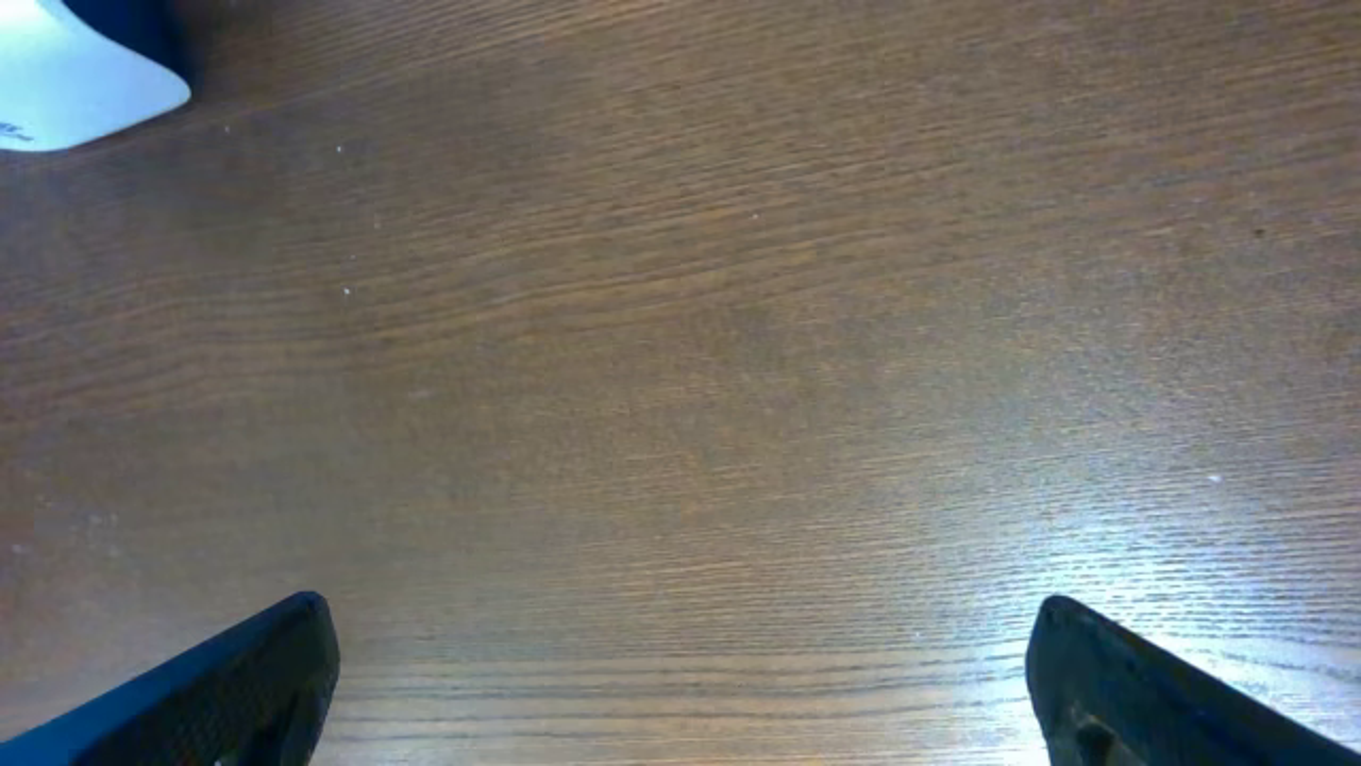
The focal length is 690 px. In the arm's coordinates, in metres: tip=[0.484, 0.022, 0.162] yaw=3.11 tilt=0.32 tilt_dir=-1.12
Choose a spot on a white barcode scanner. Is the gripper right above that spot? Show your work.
White barcode scanner: pixel (92, 60)
Where the gripper would land: (743, 409)
Gap right in the picture ≈ -0.218 m
Gap up in the picture ≈ 0.119 m
Picture right, in the arm's axes = (cos(yaw), sin(yaw)) = (cos(3.11), sin(3.11)) = (-1.000, 0.032)
Picture up, in the arm's axes = (-sin(yaw), cos(yaw)) = (-0.032, -1.000)
Move = gap right × picture right + gap up × picture up = -0.218 × (-1.000, 0.032) + 0.119 × (-0.032, -1.000) = (0.214, -0.126) m
New position = tip + move = (0.484, 0.022) + (0.214, -0.126) = (0.698, -0.104) m
Distance to move = √(0.214² + (-0.126)²) = 0.248 m
Lined up (within 0.02 m)? 0.248 ≥ 0.02, so no
